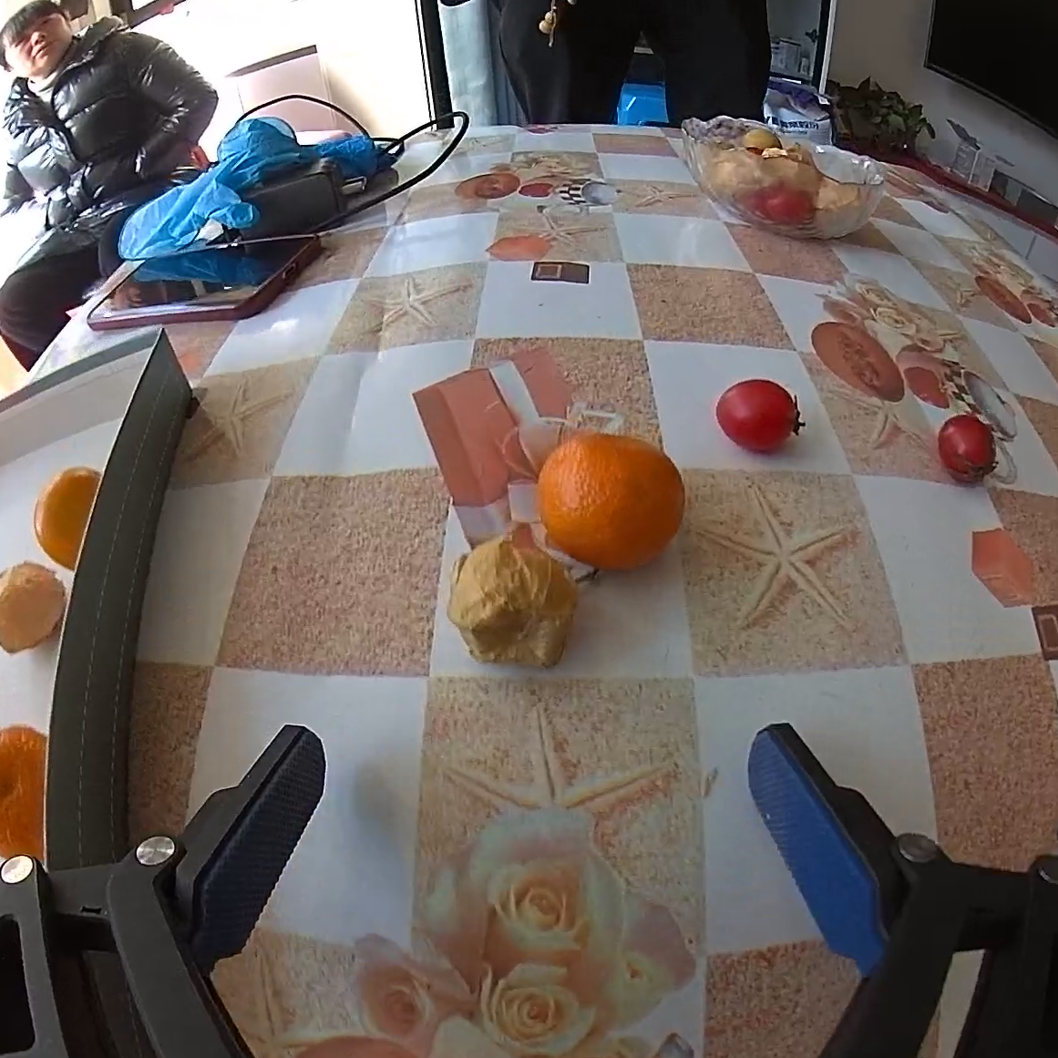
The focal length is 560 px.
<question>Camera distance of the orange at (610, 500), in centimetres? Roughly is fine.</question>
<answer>Approximately 12 centimetres.</answer>
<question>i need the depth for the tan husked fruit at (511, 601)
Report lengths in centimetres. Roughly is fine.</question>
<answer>Approximately 12 centimetres.</answer>
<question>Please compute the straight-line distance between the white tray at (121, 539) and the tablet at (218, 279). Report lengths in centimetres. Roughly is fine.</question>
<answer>Approximately 19 centimetres.</answer>
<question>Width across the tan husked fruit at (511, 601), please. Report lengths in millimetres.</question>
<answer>Approximately 28 millimetres.</answer>
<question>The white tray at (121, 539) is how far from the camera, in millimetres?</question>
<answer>Approximately 138 millimetres.</answer>
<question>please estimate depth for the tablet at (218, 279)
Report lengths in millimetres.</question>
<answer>Approximately 244 millimetres.</answer>
